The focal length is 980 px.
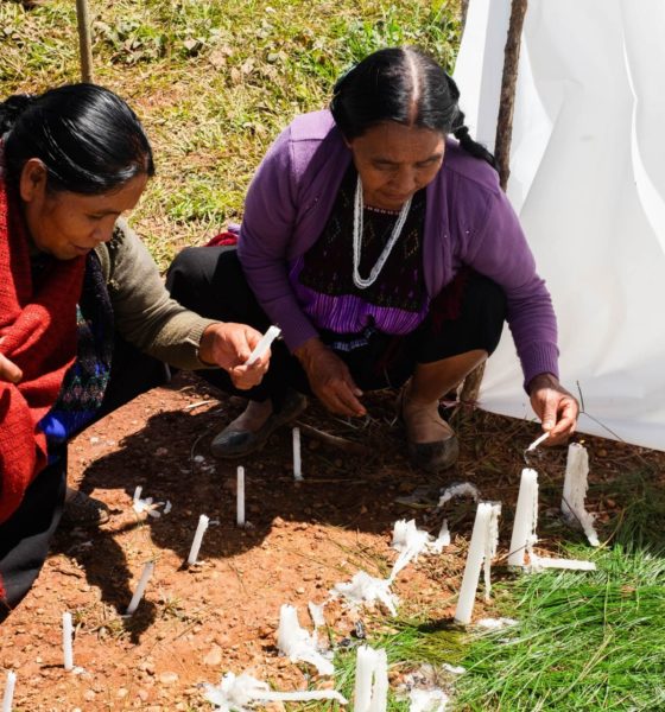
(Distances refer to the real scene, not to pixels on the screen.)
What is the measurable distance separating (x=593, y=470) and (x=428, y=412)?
50 centimetres

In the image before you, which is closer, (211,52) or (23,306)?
(23,306)

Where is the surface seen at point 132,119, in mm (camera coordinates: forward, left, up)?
(1893, 387, 459)

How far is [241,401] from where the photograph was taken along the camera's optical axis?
3.00 meters

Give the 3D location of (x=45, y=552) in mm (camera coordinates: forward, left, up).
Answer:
(2154, 632, -433)

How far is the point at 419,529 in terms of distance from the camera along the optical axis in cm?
249

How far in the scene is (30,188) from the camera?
185 centimetres

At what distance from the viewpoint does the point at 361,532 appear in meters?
2.48

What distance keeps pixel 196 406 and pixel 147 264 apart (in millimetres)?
782

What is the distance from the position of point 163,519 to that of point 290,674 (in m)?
0.62

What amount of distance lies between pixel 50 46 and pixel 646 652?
367 cm

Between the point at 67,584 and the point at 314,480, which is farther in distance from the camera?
the point at 314,480

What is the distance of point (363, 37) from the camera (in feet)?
14.7

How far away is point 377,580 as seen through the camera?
2.28 meters

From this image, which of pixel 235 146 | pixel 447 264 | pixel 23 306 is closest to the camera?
pixel 23 306

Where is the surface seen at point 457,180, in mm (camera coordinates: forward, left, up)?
(2328, -298, 417)

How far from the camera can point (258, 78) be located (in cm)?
437

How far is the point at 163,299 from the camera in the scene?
90.7 inches

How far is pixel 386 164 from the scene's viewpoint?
212cm

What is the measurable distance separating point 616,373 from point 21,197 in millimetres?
1711

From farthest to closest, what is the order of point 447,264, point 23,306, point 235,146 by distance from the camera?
point 235,146 > point 447,264 > point 23,306

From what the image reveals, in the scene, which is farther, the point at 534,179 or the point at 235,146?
the point at 235,146

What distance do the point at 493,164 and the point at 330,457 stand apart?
93 centimetres
